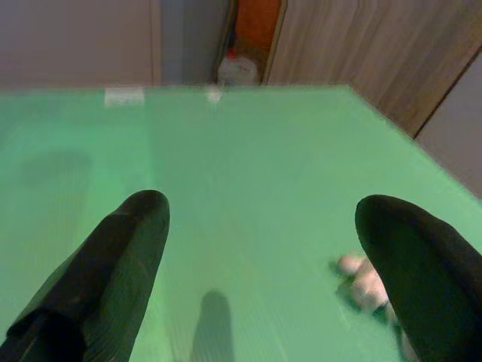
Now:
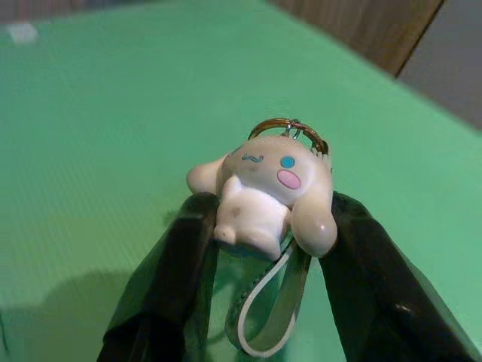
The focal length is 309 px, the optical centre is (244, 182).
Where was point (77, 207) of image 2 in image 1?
[229, 188]
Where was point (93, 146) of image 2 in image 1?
[228, 159]
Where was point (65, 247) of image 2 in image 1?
[229, 207]
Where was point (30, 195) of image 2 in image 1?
[202, 180]
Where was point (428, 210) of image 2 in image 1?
hidden
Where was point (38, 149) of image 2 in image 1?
[199, 157]
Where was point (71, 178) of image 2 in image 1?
[221, 174]
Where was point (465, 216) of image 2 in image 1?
[440, 218]
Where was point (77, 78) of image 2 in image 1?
[207, 119]
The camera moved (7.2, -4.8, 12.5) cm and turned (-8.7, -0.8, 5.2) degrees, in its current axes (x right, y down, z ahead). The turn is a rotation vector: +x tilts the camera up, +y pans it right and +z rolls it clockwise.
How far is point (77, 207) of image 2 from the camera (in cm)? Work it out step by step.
Same point in image 1: (229, 188)
Lens distortion: small
Corrected for the turn = (229, 188) rotated by (8.7, 0.8, -5.2) degrees = (232, 142)
Disparity in x = 232 - 77 = 155 px
Pixels from centre = 232 - 244 = -12 px
Depth = (focal length * move right - pixels from centre * move ahead) / disparity = (309 * 7.2 - (-12) * 12.5) / 155 = (2224.8 - (-150)) / 155 = 2374.8 / 155 = 15.3 cm
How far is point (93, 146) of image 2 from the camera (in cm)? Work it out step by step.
Same point in image 1: (228, 159)
Lens distortion: small
Corrected for the turn = (228, 159) rotated by (8.7, 0.8, -5.2) degrees = (228, 112)
Disparity in x = 228 - 93 = 135 px
Pixels from centre = 228 - 244 = -16 px
Depth = (focal length * move right - pixels from centre * move ahead) / disparity = (309 * 7.2 - (-16) * 12.5) / 135 = (2224.8 - (-200)) / 135 = 2424.8 / 135 = 18.0 cm
